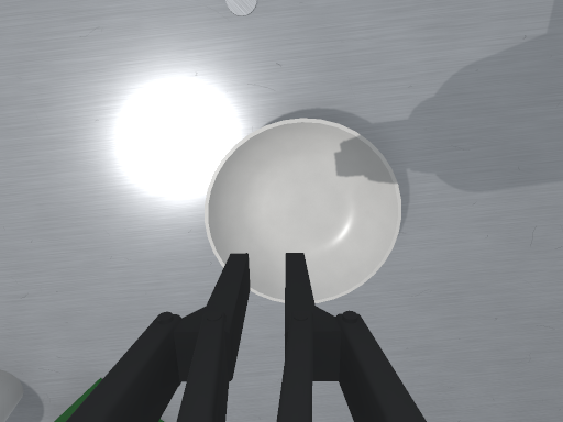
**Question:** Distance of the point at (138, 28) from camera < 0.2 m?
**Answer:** No.

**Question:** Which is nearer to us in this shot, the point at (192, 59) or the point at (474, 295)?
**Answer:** The point at (192, 59) is the nearer one.

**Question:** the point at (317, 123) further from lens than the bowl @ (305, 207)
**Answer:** No.

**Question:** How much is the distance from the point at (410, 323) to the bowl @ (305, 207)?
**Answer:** Somewhere around 0.171 m.

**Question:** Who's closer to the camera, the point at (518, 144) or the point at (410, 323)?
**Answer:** It looks like the point at (518, 144) is nearer.

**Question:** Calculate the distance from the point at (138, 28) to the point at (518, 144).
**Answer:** Around 0.334 m.

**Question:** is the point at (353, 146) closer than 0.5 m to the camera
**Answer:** Yes.

